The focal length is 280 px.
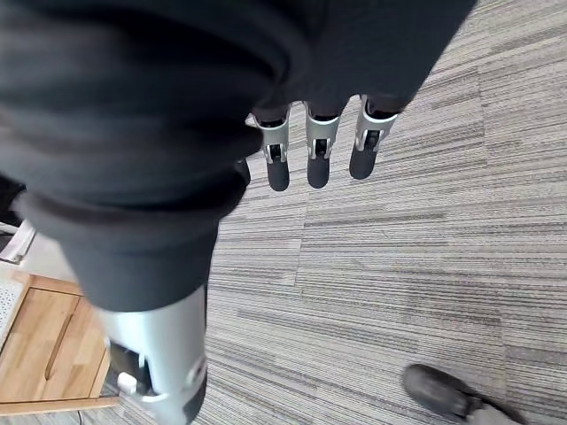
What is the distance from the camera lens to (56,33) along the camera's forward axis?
40mm

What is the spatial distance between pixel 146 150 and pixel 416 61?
7.0 centimetres

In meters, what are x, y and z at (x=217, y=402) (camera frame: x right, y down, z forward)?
(-0.142, 0.478, 0.760)

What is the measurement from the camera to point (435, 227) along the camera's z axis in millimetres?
580

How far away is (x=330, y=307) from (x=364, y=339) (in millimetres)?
99

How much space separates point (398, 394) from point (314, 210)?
452mm

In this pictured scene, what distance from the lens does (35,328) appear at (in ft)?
2.73

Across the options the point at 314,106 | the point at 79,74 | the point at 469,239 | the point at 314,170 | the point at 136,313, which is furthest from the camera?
the point at 469,239

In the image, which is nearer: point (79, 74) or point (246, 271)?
point (79, 74)

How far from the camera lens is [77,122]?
0.154 feet

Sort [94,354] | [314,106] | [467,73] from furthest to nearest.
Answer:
[94,354], [467,73], [314,106]

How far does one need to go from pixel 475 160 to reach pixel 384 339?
41.1cm

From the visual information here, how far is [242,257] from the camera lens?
0.87 m

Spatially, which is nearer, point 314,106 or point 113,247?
point 113,247

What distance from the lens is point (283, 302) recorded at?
2.403ft

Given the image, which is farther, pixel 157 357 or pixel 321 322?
pixel 321 322

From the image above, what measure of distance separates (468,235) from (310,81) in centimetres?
60.2

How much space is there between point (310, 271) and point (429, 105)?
49.3 centimetres

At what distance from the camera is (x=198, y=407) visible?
94 mm

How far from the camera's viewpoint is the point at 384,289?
1.967 feet

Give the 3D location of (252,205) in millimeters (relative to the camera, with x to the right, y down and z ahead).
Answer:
(-60, -67, 927)

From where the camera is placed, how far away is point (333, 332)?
2.075ft

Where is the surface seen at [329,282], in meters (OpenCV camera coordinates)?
(0.142, 0.138, 0.675)
